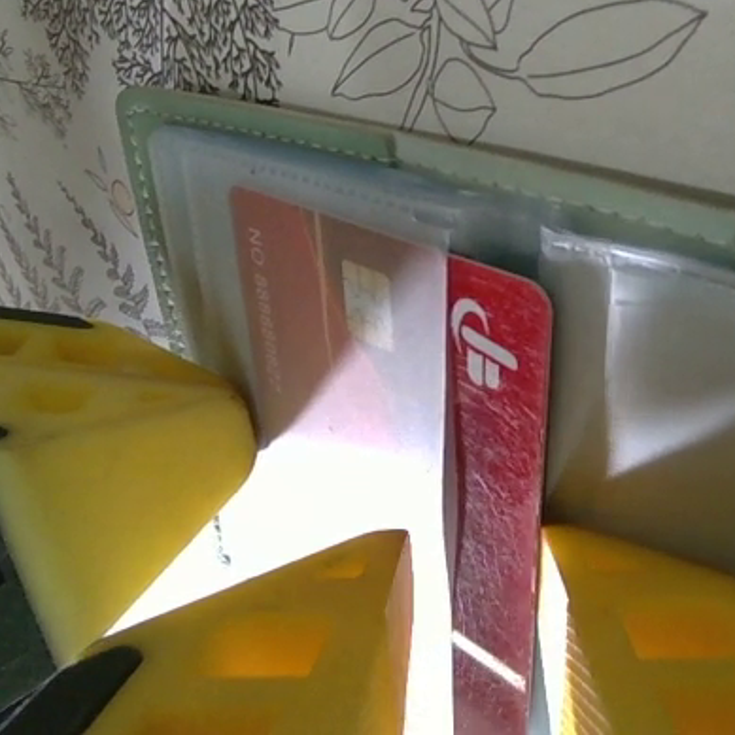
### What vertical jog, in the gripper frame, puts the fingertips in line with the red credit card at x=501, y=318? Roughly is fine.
3 centimeters up.

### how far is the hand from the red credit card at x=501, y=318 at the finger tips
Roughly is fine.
3 centimeters.

